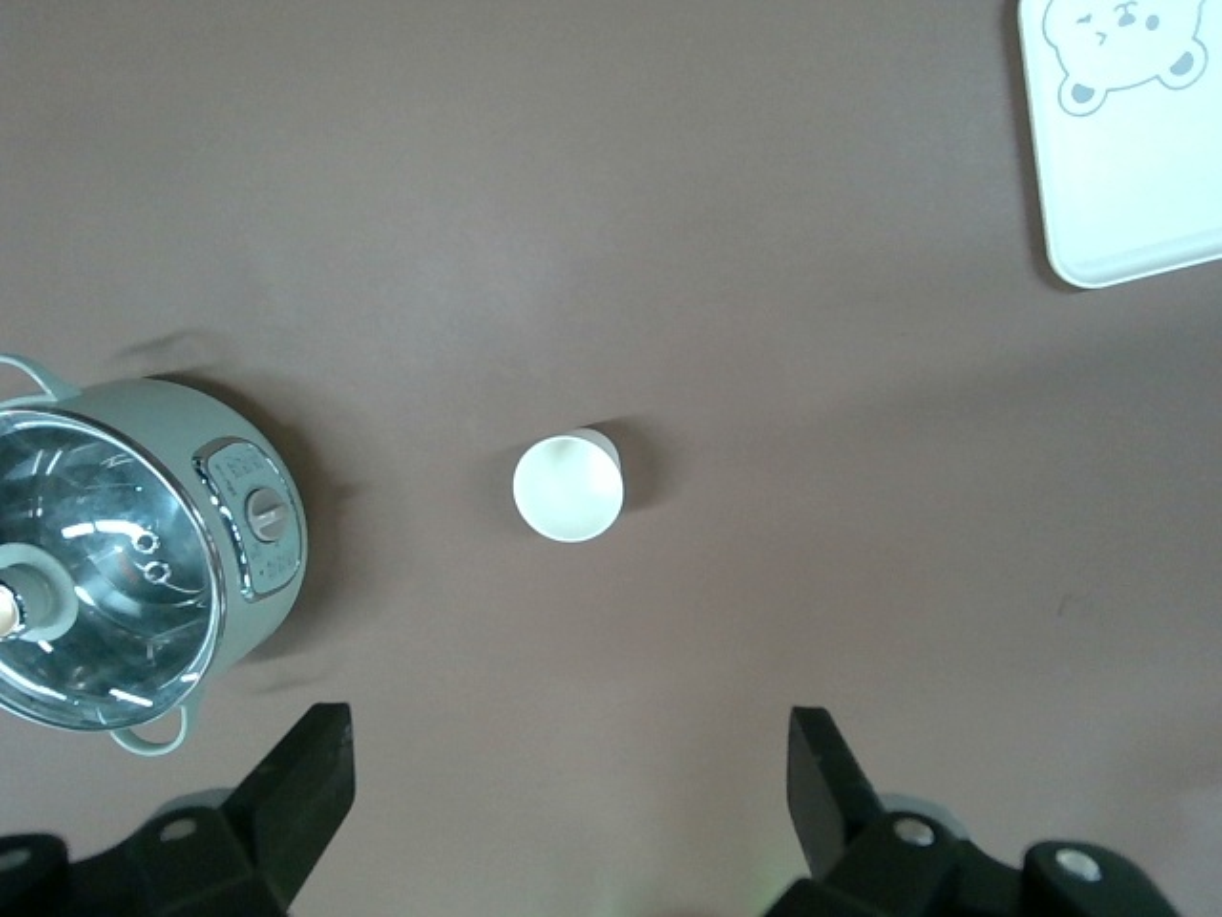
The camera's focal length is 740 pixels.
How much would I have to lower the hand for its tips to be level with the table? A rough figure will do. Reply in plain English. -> The drop is 17 inches.
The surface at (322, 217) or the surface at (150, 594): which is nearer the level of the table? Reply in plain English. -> The surface at (322, 217) is lower.
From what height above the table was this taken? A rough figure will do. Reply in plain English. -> It's 23 inches up.
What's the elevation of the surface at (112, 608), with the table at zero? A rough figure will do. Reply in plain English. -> Its height is 4 inches.
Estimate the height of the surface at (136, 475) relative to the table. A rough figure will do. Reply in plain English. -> It's 4 inches up.
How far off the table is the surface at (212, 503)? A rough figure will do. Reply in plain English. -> Its height is 4 inches.
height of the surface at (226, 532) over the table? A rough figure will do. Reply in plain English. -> Its height is 4 inches.
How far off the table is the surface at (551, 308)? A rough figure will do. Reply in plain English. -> It's 0 inches up.
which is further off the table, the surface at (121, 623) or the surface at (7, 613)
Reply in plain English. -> It's the surface at (7, 613).
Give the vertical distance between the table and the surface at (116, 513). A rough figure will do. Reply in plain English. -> It's 4 inches up.
